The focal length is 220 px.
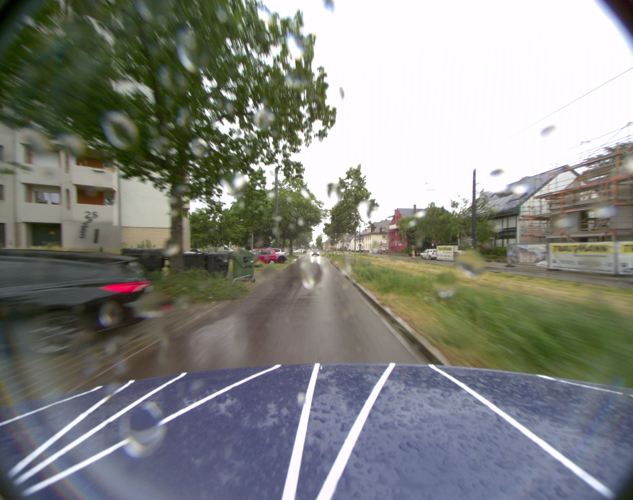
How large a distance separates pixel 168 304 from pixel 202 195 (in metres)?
3.91

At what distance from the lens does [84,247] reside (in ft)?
55.7

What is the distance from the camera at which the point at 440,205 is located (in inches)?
1326

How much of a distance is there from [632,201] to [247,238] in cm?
4089

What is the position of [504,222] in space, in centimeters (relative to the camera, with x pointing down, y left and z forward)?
(-395, -2453, 2918)

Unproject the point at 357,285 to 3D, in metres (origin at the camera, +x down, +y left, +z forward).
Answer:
(1.33, -1.59, 8.95)

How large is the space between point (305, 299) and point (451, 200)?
1445 inches

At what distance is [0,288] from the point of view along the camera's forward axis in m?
2.91

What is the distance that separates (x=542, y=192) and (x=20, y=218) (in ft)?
162

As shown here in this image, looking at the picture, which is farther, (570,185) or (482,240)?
(482,240)

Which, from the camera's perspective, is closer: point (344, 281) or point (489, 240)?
point (344, 281)

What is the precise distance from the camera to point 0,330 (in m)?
2.84

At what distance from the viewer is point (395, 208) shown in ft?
203

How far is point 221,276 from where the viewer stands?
8.98m

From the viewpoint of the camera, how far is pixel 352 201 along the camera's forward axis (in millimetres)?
15206

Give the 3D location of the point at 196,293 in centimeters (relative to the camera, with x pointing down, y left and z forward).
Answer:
(121, 358, 655)

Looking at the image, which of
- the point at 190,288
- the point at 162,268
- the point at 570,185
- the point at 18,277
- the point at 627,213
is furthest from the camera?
the point at 570,185

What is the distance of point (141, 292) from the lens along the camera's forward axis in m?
3.93

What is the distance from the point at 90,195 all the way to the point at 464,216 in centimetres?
3998

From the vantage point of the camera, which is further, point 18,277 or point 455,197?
point 455,197

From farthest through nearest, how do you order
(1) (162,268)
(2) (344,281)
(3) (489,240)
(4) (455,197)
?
1. (4) (455,197)
2. (3) (489,240)
3. (2) (344,281)
4. (1) (162,268)

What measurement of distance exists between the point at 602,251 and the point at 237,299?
19546mm

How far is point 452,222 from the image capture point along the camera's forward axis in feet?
112
